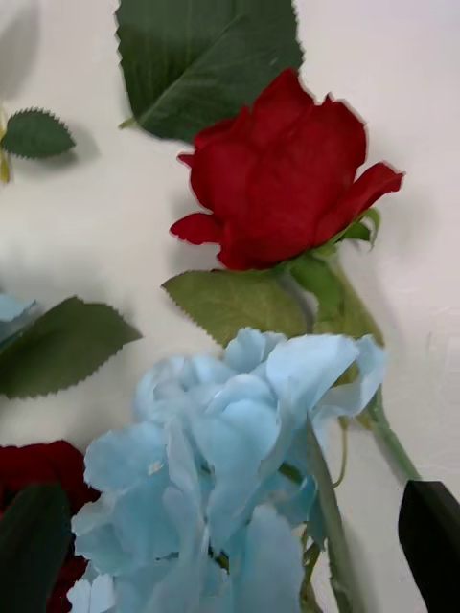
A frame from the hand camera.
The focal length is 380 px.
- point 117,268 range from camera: 20.4 cm
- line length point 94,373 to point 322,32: 21.5 cm
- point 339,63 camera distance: 19.0 cm
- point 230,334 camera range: 18.7 cm
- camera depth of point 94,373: 20.3 cm
